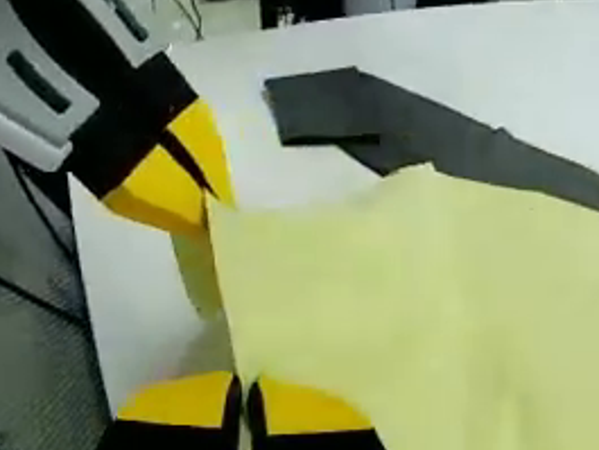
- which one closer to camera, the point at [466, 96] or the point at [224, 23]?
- The point at [466, 96]
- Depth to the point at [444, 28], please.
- Approx. 62.7 cm
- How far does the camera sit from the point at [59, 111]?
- Approx. 13.5 cm
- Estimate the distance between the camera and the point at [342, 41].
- Approx. 57.2 cm
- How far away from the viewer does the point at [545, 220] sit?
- Approx. 33.1 cm
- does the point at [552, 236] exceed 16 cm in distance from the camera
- Yes
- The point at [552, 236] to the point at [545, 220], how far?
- Approx. 1.7 cm
